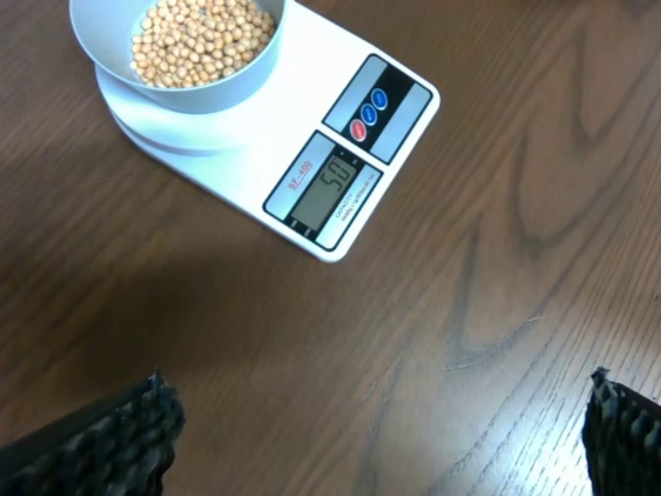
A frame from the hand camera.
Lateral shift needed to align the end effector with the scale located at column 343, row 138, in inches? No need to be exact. left by 1in
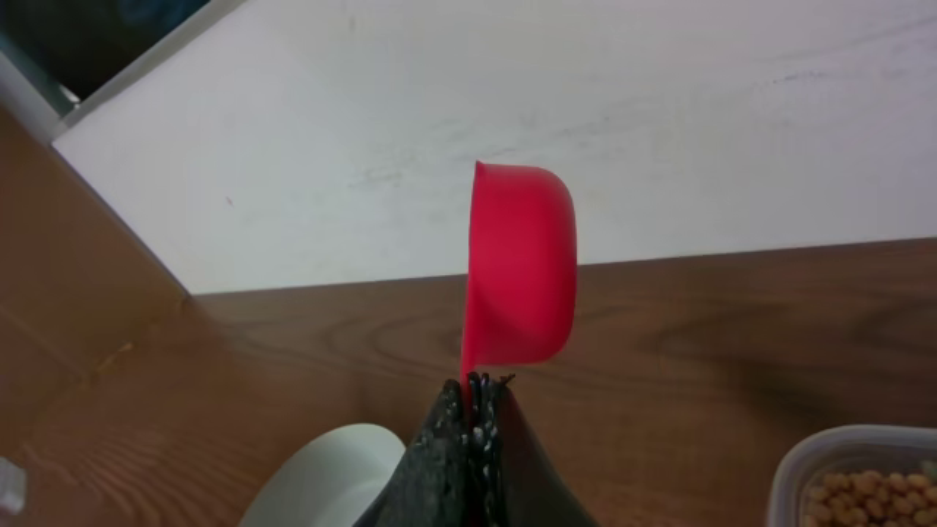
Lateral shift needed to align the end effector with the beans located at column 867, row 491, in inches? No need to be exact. right by 6in
